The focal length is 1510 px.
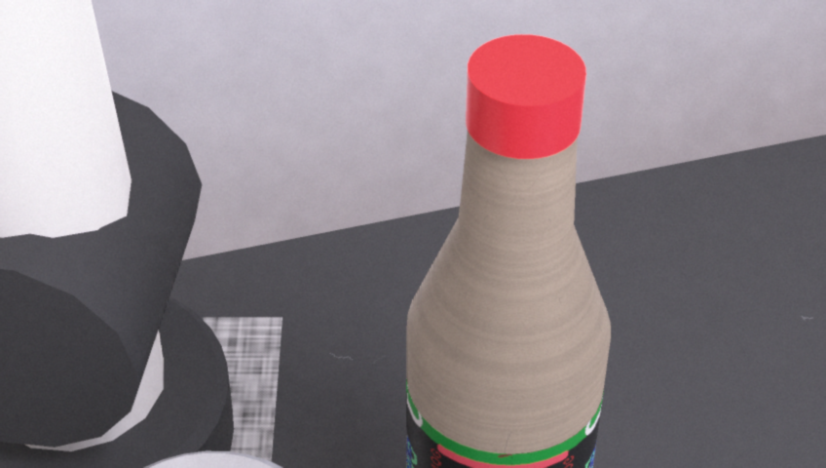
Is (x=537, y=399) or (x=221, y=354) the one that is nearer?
(x=537, y=399)

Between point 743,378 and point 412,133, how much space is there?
0.503 meters

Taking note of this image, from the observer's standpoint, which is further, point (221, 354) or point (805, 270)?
point (805, 270)

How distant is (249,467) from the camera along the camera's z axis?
440 mm

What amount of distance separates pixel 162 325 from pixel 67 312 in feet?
0.387

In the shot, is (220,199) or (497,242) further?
(220,199)

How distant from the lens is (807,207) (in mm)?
690

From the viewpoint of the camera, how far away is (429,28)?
1022 mm

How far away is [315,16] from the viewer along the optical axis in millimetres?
988

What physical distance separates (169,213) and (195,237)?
0.571 m

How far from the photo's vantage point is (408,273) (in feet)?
2.156

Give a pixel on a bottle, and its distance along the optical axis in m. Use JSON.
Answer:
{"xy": [511, 282], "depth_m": 0.408}

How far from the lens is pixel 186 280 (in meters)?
0.653

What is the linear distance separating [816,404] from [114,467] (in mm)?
276

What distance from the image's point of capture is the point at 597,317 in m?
0.431

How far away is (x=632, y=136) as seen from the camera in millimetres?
1146

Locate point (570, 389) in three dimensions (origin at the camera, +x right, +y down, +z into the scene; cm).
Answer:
(4.4, 4.4, 42.7)

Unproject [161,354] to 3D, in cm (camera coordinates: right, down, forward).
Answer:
(-9.4, 4.5, 56.4)
